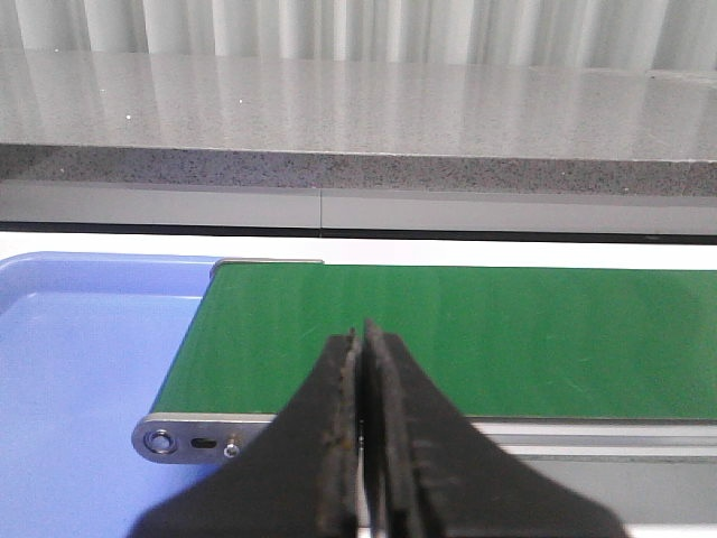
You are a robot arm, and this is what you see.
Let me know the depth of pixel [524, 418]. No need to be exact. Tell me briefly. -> Maybe 26 cm.
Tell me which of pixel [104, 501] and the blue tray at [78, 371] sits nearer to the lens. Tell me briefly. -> Should be pixel [104, 501].
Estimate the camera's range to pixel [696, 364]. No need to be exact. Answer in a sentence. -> The depth is 30 cm.
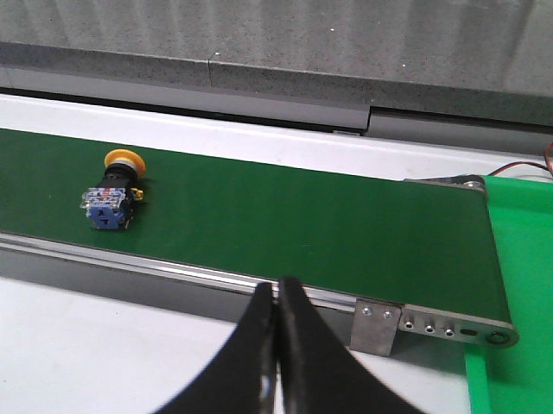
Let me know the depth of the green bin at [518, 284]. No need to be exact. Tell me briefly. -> Maybe 41 cm.
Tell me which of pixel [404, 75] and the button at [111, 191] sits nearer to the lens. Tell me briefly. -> Should be the button at [111, 191].
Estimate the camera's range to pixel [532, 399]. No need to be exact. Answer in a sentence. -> The depth is 33 cm.
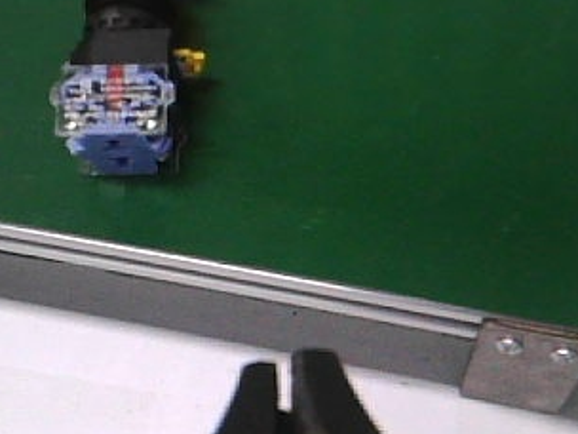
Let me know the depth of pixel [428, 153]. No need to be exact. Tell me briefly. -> Maybe 29 cm.
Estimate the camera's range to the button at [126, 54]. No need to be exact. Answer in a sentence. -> The depth is 28 cm.
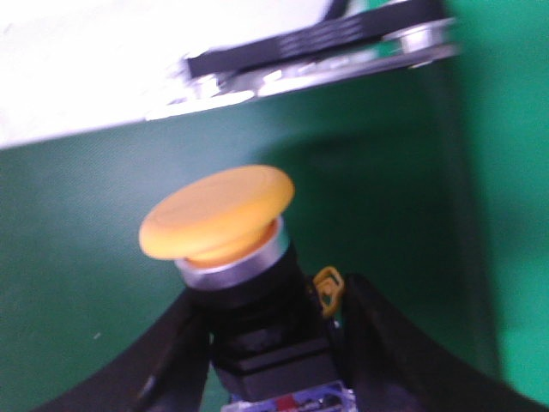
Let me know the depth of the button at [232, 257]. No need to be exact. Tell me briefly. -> Maybe 10 cm.
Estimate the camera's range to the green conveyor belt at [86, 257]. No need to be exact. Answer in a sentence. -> The depth is 19 cm.
